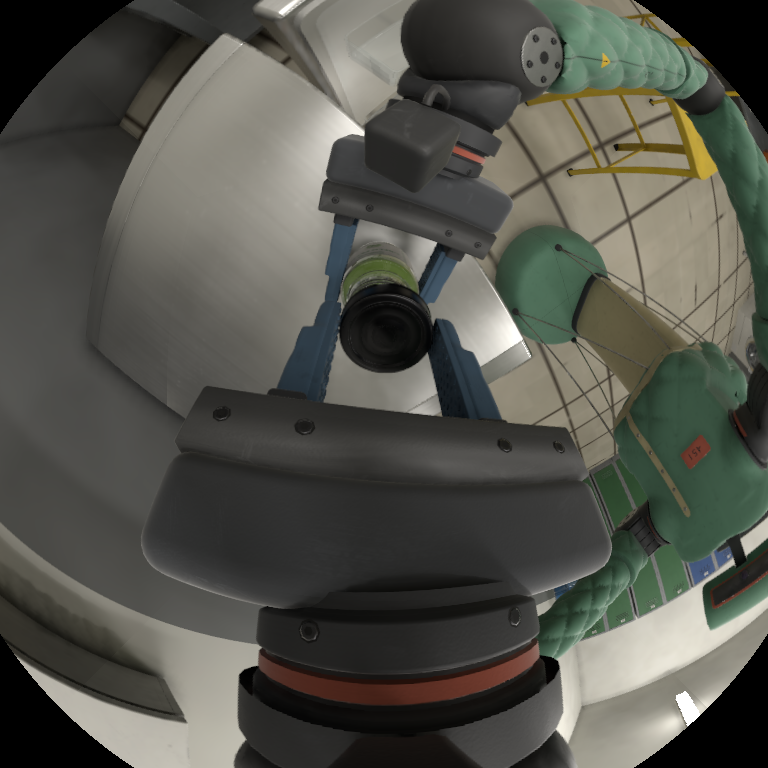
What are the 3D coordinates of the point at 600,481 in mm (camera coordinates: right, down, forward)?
(2351, 1059, 2222)

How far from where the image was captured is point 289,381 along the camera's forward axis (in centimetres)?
8.7

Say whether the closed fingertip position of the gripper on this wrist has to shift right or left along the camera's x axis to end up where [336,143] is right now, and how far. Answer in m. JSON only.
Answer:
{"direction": "left", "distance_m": 0.026}

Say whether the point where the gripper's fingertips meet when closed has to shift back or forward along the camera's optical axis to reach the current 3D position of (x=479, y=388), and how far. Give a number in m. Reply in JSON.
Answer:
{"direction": "back", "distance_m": 0.045}

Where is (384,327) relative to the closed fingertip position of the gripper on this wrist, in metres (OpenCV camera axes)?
(-0.001, 0.004, -0.013)

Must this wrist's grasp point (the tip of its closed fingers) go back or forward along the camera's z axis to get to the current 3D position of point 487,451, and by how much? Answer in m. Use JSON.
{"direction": "back", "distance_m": 0.085}

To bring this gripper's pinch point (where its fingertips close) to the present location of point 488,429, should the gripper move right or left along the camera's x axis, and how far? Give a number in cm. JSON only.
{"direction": "right", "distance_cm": 2.7}

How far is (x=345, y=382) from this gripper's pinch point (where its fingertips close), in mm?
223

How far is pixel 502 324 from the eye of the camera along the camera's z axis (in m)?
0.307

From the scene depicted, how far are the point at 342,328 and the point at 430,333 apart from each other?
0.045 m

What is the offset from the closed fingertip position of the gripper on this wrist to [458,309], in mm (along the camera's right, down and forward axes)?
(83, -51, 146)

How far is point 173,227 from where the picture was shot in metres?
0.209

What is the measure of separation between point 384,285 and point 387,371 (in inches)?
1.89

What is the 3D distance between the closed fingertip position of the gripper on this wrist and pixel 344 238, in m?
0.074

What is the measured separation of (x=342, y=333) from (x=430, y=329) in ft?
0.147

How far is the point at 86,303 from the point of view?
0.303 m

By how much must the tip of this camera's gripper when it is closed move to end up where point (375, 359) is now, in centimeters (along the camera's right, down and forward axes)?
(-0.6, 1.9, 0.1)

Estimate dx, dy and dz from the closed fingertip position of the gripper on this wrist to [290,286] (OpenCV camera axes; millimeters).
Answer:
(-102, -72, 123)

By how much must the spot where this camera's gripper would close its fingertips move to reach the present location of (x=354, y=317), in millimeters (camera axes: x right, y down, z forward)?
(-16, 0, -17)

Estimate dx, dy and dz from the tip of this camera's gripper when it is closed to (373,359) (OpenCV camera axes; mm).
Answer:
(-7, 19, 1)
